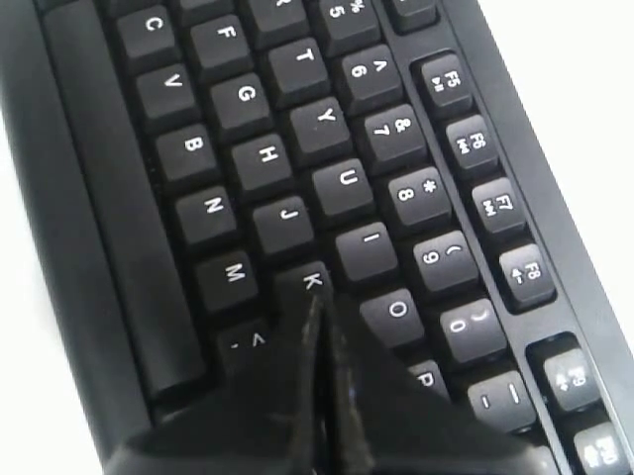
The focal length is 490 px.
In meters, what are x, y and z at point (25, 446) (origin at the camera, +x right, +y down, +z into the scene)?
(-0.084, 0.066, 0.142)

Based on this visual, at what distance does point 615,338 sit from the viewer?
0.131 meters

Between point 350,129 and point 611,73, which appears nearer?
point 350,129

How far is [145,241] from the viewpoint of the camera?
0.440ft

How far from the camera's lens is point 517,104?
14.1 centimetres

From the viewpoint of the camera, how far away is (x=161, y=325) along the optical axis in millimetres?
131

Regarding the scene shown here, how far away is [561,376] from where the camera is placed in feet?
0.417

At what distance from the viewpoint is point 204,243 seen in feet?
0.436

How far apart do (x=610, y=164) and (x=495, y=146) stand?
0.161ft

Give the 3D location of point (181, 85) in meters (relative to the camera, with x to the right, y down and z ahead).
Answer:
(-0.038, -0.038, 0.140)

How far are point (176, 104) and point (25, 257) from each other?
0.068 m

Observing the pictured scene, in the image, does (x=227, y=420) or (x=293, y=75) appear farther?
(x=293, y=75)

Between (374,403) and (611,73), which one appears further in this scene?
(611,73)

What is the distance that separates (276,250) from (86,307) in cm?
5.4

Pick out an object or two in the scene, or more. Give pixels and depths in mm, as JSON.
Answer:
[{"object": "keyboard", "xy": [249, 99], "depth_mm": 139}]

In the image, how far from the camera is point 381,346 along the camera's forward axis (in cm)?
8.9

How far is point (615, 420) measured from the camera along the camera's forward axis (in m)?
0.127

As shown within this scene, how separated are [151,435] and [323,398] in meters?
0.052
